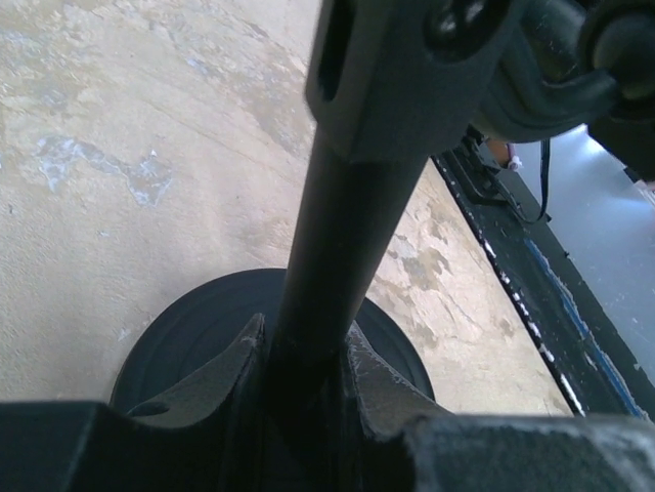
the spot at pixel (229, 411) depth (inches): 3.2
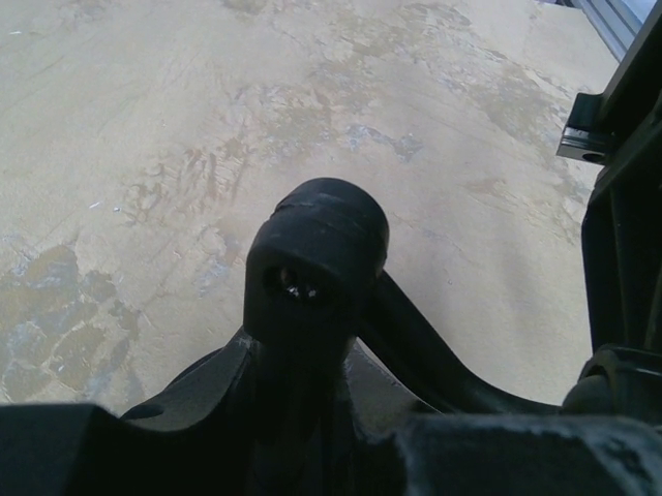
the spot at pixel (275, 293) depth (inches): 3.0
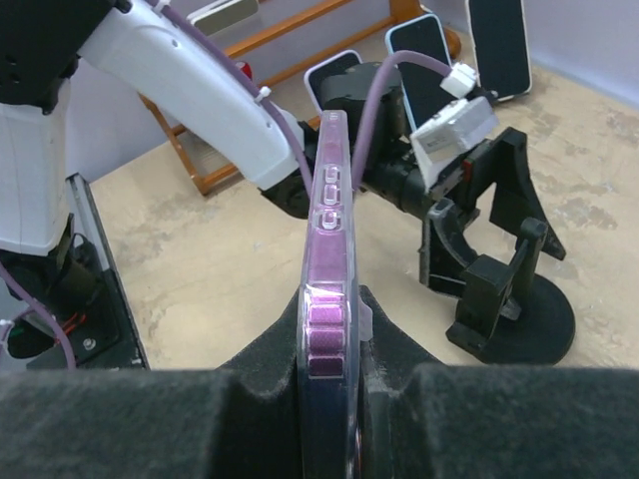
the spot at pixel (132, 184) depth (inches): 29.0
